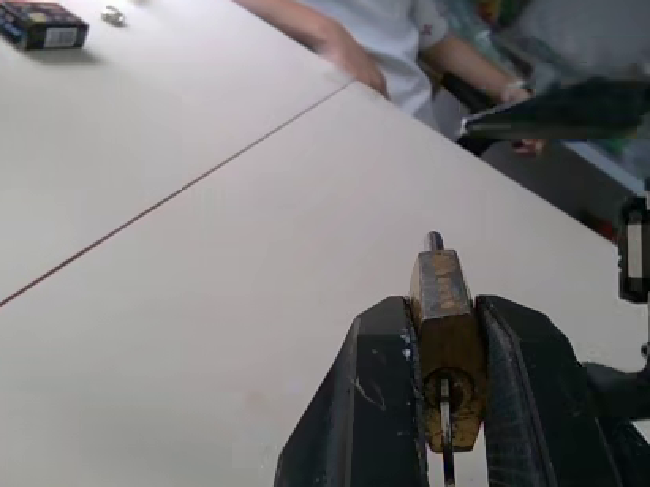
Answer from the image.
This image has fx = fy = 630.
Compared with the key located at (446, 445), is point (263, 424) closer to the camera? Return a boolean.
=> false
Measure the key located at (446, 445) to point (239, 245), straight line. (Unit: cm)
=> about 24.3 cm
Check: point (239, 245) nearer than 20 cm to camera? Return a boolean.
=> false
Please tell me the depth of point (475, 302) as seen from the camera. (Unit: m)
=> about 0.098 m
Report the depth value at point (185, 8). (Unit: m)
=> about 0.581 m
